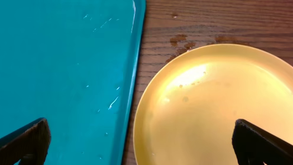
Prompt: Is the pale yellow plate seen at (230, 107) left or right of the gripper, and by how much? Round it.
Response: 0.10 m right

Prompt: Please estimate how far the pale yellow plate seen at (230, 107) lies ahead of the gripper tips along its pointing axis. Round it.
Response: 0.10 m

